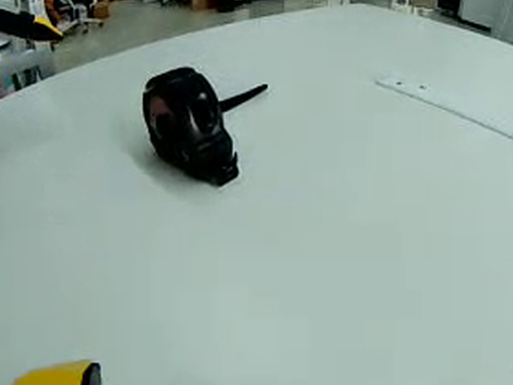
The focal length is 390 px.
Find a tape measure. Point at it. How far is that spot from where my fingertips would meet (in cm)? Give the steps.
Where the fingertips would meet: at (323, 364), depth ≈ 12.5 cm
Tape measure: at (191, 125), depth ≈ 30.4 cm
Forward = object depth − fingertip depth = 30.4 − 12.5 = 17.9 cm
Right of the fingertips ≈ -10.3 cm
Down from the fingertips ≈ -11.3 cm
Straight-line distance = √(forward² + right² + down²) = √(17.9² + (-10.3)² + (-11.3)²) = 23.5 cm
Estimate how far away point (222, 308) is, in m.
0.23
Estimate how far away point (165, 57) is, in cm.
61.3
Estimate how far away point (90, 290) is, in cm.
22.6
